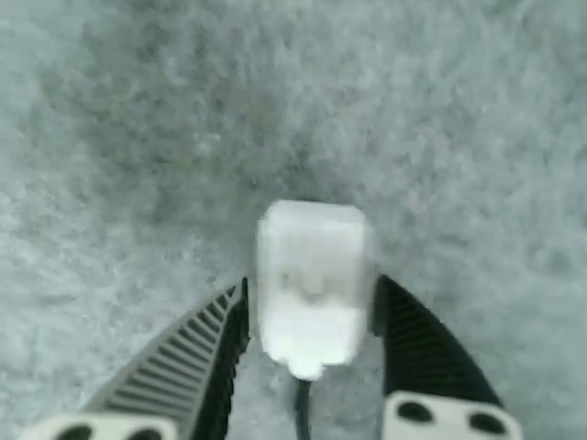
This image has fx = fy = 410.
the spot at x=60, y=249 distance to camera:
15.2 centimeters
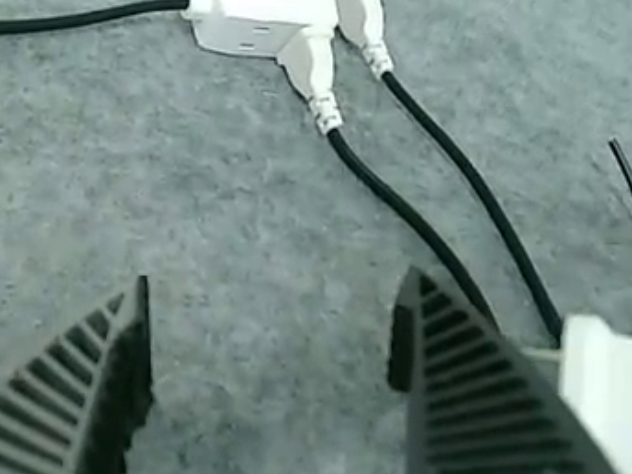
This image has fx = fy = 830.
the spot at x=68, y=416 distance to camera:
9.2 centimeters
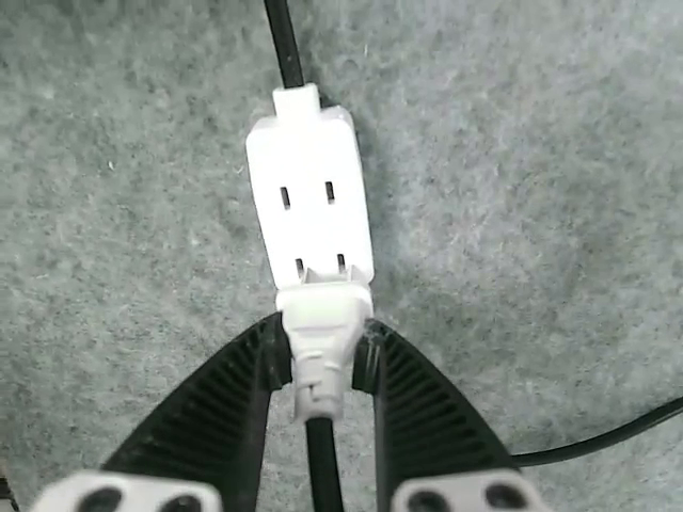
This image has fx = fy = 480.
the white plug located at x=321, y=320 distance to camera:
11.8 centimeters
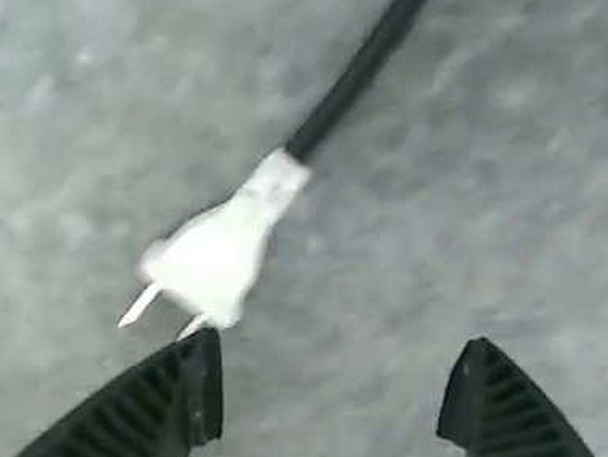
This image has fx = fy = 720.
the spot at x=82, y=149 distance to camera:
15.6 centimeters
